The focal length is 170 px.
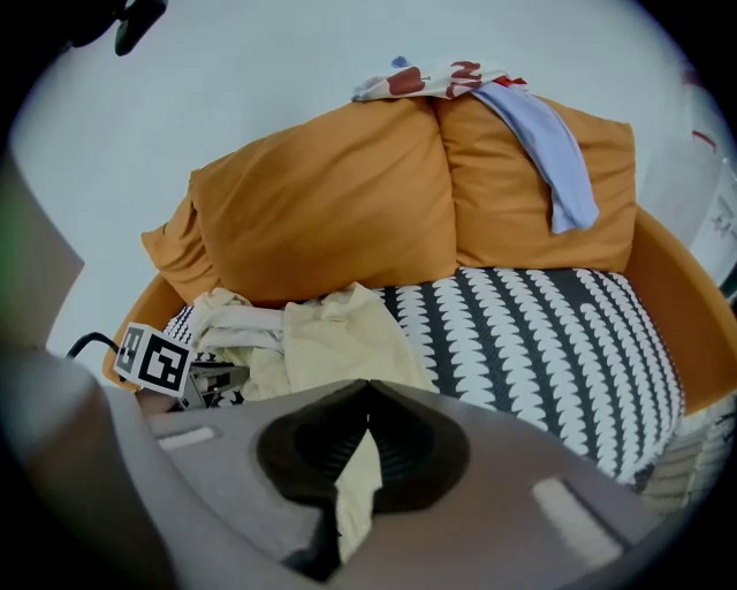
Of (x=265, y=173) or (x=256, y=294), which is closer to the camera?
(x=265, y=173)

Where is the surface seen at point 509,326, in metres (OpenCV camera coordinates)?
(0.200, 0.048, 0.206)

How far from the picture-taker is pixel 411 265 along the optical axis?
273mm

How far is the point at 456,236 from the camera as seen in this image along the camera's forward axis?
0.901ft

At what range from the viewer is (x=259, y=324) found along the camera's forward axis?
0.858 feet

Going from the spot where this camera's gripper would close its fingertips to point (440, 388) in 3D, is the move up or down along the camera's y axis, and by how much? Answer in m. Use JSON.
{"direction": "down", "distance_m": 0.060}

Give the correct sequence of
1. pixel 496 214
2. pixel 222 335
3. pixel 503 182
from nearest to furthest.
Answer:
pixel 503 182 → pixel 496 214 → pixel 222 335

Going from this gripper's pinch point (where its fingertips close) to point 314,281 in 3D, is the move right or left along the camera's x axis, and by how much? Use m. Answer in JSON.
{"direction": "left", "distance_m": 0.086}

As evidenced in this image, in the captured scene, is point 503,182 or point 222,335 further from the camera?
point 222,335

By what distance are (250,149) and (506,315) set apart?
1.589 ft

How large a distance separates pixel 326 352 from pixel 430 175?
0.949ft

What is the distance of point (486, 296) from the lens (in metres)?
0.248

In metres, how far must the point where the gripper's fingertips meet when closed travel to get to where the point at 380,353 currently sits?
0.116

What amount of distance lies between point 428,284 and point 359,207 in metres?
0.171

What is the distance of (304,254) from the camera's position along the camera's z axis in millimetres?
255

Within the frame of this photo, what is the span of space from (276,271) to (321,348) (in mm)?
153

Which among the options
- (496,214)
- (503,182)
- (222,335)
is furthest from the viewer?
(222,335)

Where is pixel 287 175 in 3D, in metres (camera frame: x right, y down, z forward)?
(-0.120, -0.171, 0.208)

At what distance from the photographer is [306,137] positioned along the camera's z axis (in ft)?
0.634

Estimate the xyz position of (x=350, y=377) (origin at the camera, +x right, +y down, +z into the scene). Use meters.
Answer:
(-0.024, 0.104, 0.200)

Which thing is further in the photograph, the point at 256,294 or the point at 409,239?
the point at 256,294

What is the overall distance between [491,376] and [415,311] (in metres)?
0.139

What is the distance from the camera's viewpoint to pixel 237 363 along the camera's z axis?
24.8cm

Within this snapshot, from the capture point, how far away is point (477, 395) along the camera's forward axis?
16.3 cm

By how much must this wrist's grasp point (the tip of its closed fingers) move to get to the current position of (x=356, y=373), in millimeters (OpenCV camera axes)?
(-10, 47, 95)

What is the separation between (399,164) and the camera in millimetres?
206

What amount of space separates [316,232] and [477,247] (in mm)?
267
